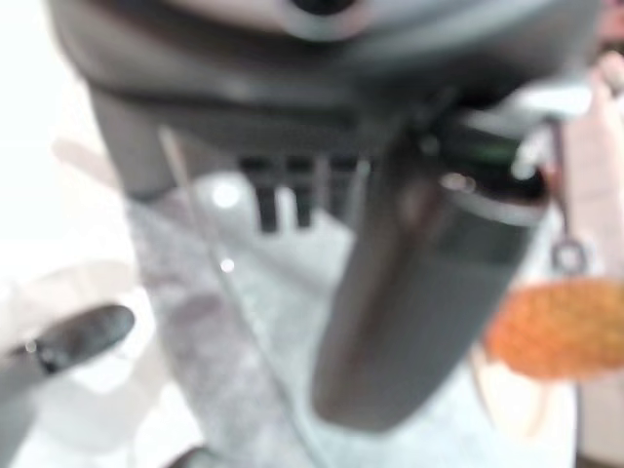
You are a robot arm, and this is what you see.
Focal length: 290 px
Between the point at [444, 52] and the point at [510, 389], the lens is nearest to the point at [444, 52].
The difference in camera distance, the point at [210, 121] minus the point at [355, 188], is -3 inches.
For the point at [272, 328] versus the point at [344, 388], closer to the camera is the point at [344, 388].
